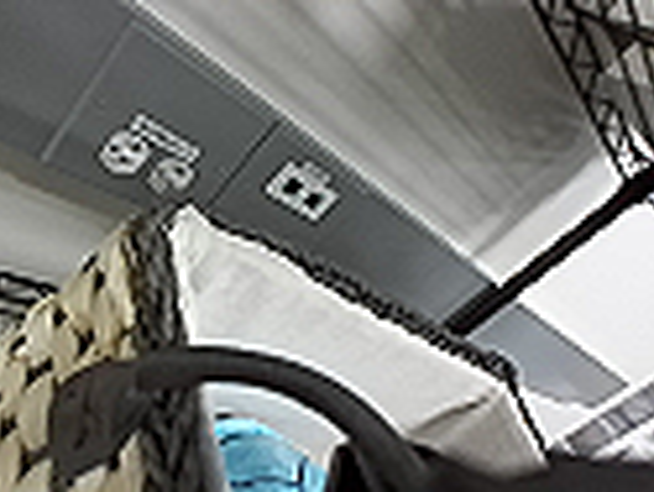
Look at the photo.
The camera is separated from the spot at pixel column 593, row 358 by one hundred eight centimetres.
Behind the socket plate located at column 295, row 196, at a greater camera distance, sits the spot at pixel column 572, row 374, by sixty-six centimetres.
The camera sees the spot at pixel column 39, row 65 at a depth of twenty-seven centimetres.
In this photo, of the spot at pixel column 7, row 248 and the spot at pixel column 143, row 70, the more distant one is the spot at pixel column 7, row 248.
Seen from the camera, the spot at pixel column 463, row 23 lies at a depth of forty-three centimetres.
